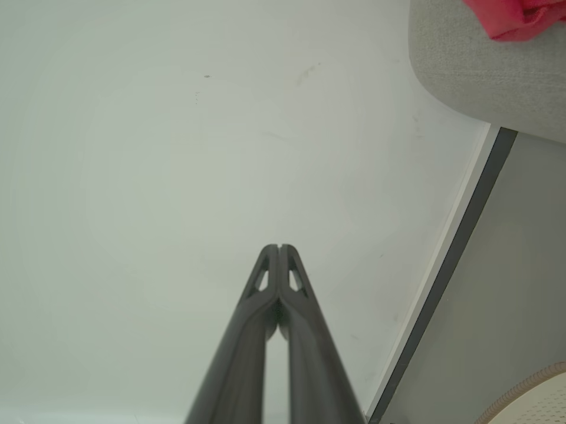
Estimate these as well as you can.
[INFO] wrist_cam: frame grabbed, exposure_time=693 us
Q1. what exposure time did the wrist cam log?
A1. 693 us

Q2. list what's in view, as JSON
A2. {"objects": ["gripper fingers", "white flat surface", "red cloth", "grey rounded fabric-like object", "dark strip along the surface edge", "round cream object with tan rim"]}

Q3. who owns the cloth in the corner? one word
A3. Unknown

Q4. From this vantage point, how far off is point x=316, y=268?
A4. 68 cm

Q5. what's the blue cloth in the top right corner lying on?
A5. The cloth there is red, not blue, and it's lying on a grey fabric-like surface.

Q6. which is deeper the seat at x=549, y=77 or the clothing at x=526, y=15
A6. the seat

